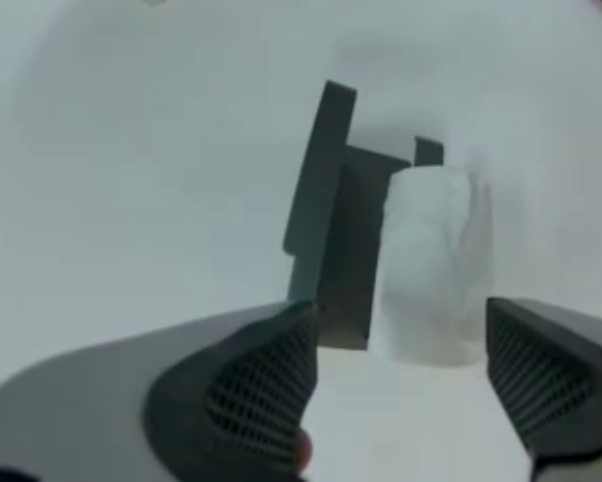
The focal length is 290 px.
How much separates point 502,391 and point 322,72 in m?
0.278

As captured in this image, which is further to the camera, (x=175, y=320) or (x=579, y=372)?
(x=175, y=320)

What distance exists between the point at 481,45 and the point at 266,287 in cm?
38.3

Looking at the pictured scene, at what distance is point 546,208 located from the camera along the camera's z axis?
253 millimetres

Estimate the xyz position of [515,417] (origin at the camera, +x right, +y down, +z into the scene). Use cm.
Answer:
(5.9, 5.9, 7.1)

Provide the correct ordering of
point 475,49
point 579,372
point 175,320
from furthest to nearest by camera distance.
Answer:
point 475,49 → point 175,320 → point 579,372

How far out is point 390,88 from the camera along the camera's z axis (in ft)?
0.832

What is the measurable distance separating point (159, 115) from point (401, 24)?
28.0 cm

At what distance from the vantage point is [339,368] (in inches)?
9.07

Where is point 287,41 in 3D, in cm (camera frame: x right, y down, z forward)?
(-2.5, -19.3, 25.2)

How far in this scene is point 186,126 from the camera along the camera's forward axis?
0.784ft

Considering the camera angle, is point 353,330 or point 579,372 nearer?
point 579,372

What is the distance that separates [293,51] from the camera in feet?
0.826

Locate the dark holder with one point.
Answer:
(328, 202)

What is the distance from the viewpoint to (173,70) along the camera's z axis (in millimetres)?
243

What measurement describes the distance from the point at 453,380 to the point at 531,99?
35.2 cm

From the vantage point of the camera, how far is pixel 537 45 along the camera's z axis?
0.273m

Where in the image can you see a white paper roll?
[428, 252]

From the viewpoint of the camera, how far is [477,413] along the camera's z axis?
0.229 metres
